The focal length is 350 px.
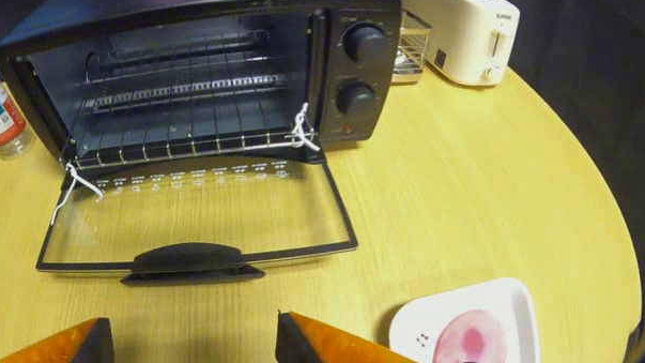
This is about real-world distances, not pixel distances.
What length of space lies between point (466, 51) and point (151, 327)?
0.546 metres

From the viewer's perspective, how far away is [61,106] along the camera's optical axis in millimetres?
245

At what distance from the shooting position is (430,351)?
0.252 metres

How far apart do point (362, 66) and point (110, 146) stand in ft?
0.854

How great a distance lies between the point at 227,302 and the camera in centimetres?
26.1

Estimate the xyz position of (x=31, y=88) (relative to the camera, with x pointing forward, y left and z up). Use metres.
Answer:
(0.199, 0.224, 0.090)

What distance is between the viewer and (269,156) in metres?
0.341

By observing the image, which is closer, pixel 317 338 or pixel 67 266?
pixel 317 338

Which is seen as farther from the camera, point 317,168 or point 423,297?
point 317,168

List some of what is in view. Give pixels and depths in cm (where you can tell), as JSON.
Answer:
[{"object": "pale yellow wood-grain table", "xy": [463, 187], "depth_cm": 37.4}, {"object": "clear glass door", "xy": [196, 214]}, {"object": "black toaster oven", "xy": [201, 61]}, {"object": "round pink food", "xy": [472, 341]}, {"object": "cream-white toaster", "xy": [460, 26], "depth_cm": 43.5}, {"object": "white plate", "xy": [520, 305]}]

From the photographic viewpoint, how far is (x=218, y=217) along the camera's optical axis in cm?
30.6

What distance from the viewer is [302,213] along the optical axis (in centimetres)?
32.3

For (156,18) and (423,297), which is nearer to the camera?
(156,18)

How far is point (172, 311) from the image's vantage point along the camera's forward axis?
0.808 feet

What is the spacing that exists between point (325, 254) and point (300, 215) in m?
0.057

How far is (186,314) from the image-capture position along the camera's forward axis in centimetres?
24.7

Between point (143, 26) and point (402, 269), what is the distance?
307 mm

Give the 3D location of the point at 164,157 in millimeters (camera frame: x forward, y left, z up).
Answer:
(298, 144, 25)
